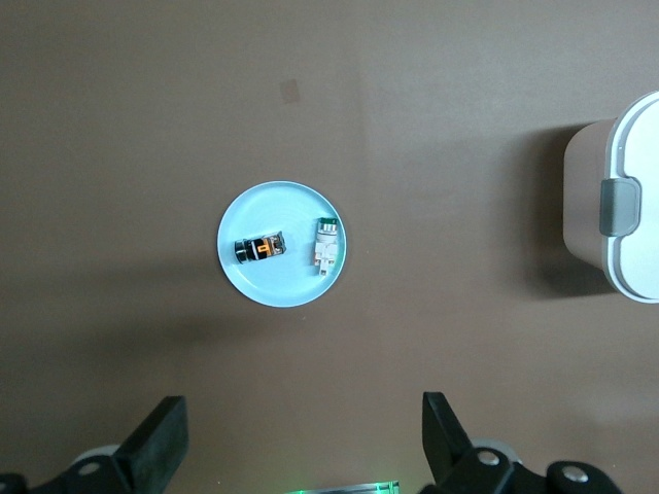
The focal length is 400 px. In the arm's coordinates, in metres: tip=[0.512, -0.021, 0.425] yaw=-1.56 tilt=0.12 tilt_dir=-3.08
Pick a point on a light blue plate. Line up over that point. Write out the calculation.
Light blue plate: pixel (284, 280)
Going straight down, the gripper lands at: (323, 235)
Gap right in the picture ≈ -0.060 m
Gap up in the picture ≈ -0.070 m
Picture right, in the arm's axes = (cos(yaw), sin(yaw)) = (cos(-1.56), sin(-1.56)) = (0.011, -1.000)
Picture up, in the arm's axes = (-sin(yaw), cos(yaw)) = (1.000, 0.011)
Move = gap right × picture right + gap up × picture up = -0.060 × (0.011, -1.000) + (-0.070) × (1.000, 0.011) = (-0.071, 0.059) m
Goal = tip + move = (0.512, -0.021) + (-0.071, 0.059) = (0.441, 0.038) m
Length of the move = √((-0.071)² + 0.059²) = 0.092 m
Already lined up (within 0.02 m)? 0.092 ≥ 0.02, so no
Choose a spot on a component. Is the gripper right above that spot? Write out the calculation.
Component: pixel (269, 246)
Going straight down, the gripper lands at: (323, 235)
Gap right in the picture ≈ -0.076 m
Gap up in the picture ≈ -0.013 m
Picture right, in the arm's axes = (cos(yaw), sin(yaw)) = (cos(-1.56), sin(-1.56)) = (0.011, -1.000)
Picture up, in the arm's axes = (-sin(yaw), cos(yaw)) = (1.000, 0.011)
Move = gap right × picture right + gap up × picture up = -0.076 × (0.011, -1.000) + (-0.013) × (1.000, 0.011) = (-0.014, 0.076) m
Goal = tip + move = (0.512, -0.021) + (-0.014, 0.076) = (0.498, 0.055) m
Length of the move = √((-0.014)² + 0.076²) = 0.077 m
Lined up (within 0.02 m)? 0.077 ≥ 0.02, so no
